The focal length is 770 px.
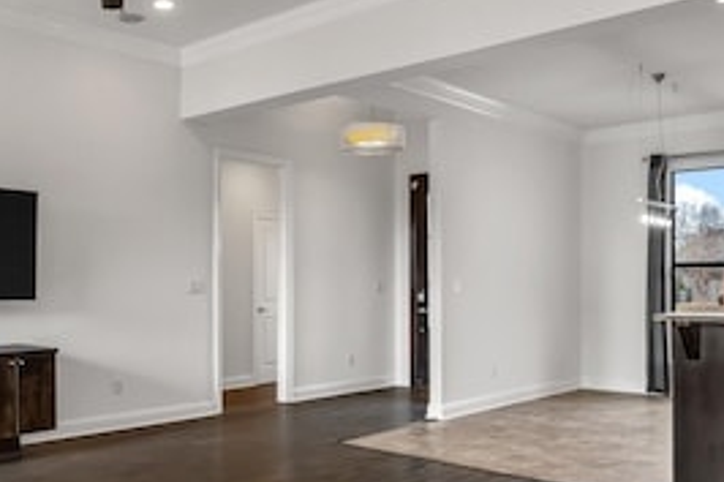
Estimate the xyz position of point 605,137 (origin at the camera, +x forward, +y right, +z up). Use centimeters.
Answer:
(998, 277, 122)

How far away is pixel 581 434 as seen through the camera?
22.5ft

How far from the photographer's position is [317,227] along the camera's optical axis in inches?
321

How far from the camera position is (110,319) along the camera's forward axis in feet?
19.7

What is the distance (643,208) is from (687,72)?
209cm

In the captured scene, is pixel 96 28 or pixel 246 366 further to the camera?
pixel 246 366

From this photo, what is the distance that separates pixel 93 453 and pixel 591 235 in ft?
22.3

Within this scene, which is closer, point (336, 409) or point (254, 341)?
point (336, 409)

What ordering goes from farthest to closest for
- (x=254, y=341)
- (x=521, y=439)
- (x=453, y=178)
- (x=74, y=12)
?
1. (x=254, y=341)
2. (x=453, y=178)
3. (x=521, y=439)
4. (x=74, y=12)

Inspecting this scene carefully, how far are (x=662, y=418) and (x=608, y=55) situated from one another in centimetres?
342

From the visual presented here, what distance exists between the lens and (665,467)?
5.77m

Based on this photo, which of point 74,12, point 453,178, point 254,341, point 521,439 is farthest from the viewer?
point 254,341

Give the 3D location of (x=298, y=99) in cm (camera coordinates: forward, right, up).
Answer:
(604, -54, 110)

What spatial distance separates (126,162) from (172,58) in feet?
3.44

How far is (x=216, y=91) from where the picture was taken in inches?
251

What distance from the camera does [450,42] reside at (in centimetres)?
493

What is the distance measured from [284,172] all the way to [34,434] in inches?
144

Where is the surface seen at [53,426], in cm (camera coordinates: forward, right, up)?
(512, -220, -132)

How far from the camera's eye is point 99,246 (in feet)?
19.5

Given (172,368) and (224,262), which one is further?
(224,262)

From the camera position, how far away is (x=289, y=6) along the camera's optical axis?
18.5ft

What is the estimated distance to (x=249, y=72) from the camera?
6.11 meters

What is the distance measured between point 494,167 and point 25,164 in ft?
15.7
